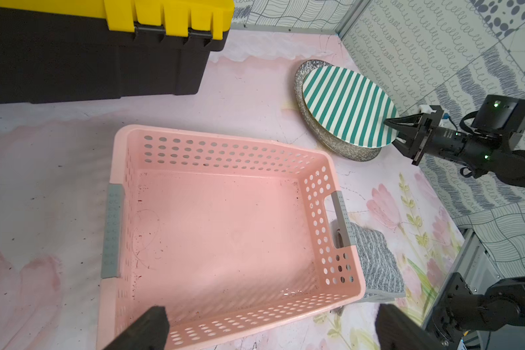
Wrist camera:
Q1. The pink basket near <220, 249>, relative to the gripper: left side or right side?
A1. Left, no doubt.

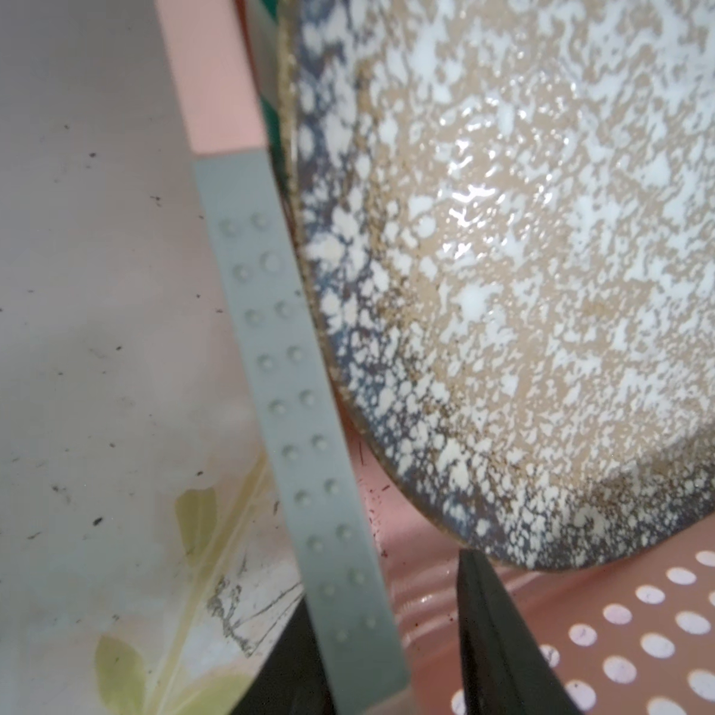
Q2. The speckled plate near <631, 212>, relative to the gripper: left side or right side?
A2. Right, no doubt.

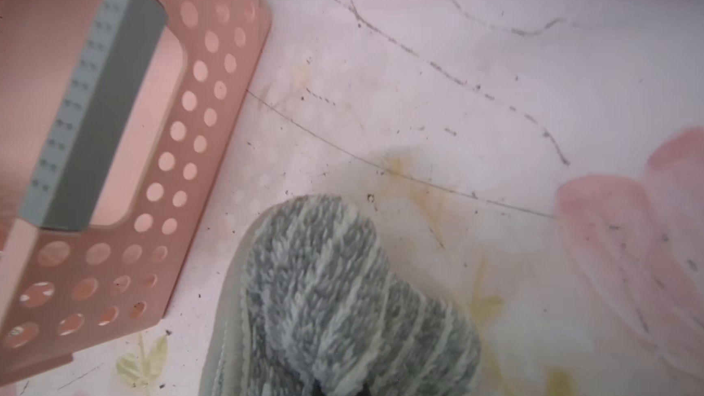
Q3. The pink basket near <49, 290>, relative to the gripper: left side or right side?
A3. Left, no doubt.

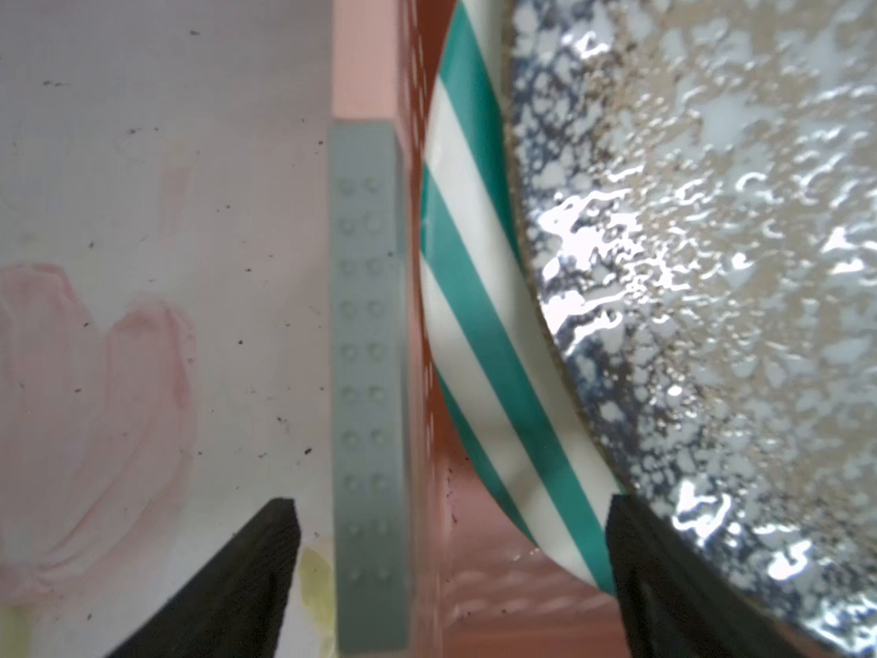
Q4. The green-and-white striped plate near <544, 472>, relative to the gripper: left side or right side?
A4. Right, no doubt.

